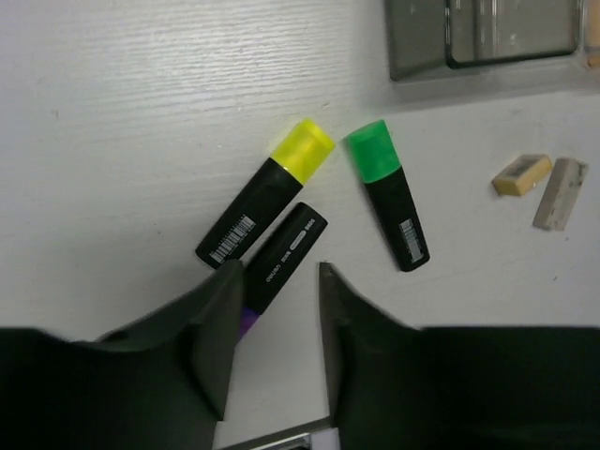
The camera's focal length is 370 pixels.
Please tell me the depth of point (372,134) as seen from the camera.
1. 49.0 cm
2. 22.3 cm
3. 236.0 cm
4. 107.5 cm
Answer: 2
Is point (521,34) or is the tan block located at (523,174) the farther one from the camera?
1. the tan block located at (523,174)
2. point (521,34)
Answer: 1
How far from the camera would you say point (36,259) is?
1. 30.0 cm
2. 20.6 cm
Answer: 2
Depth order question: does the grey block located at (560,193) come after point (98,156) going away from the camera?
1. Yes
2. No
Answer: 1
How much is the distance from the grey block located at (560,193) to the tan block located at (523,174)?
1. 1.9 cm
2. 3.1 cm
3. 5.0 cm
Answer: 3
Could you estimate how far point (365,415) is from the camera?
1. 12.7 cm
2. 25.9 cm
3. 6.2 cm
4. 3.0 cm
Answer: 3
